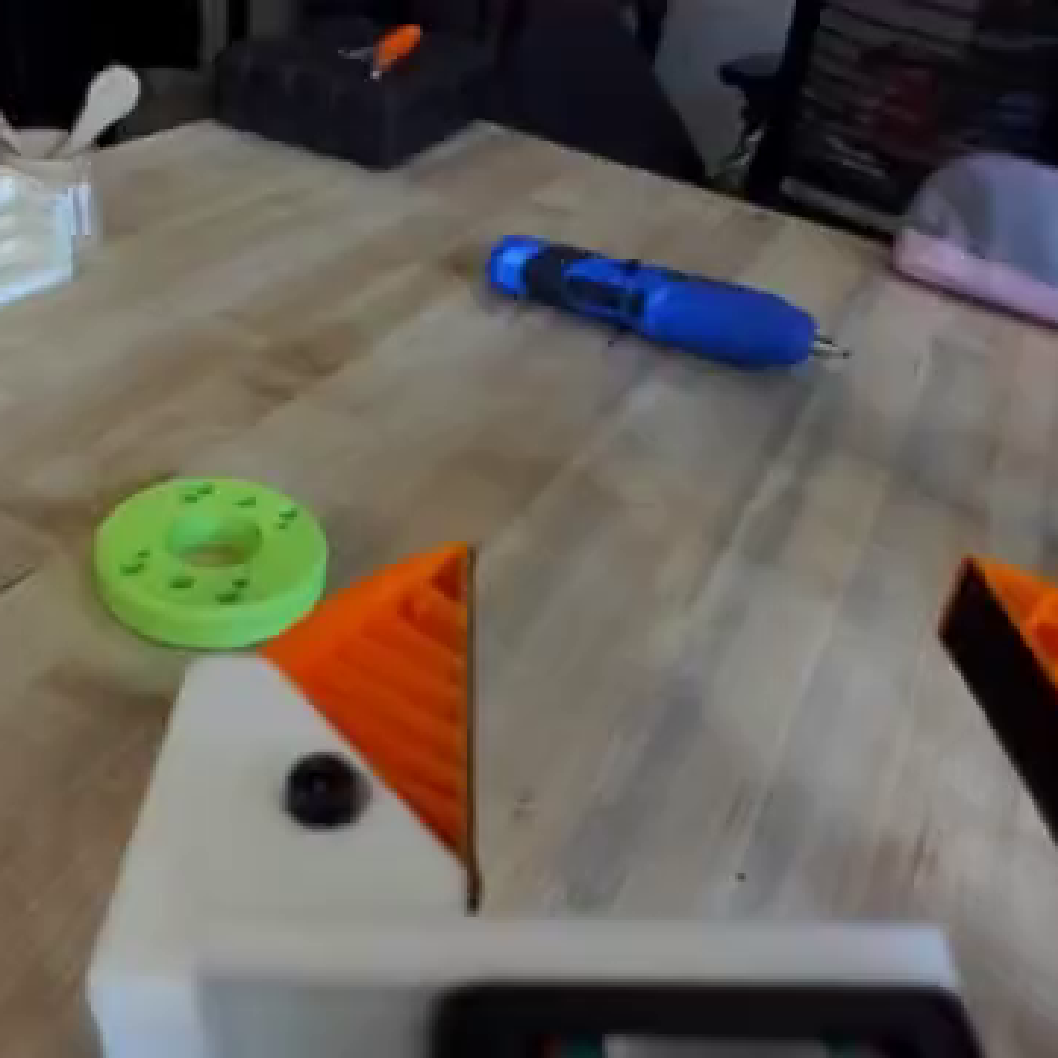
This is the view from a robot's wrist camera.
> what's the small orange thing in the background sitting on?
It's on top of a dark, boxy object at the far edge of the table.
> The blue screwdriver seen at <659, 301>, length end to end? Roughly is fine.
25 cm.
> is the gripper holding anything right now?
No, the jaws are open with nothing between them.
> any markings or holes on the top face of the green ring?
Yes, it has small dark holes or marks spaced around its center opening.
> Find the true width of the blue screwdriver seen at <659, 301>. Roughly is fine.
4 cm.
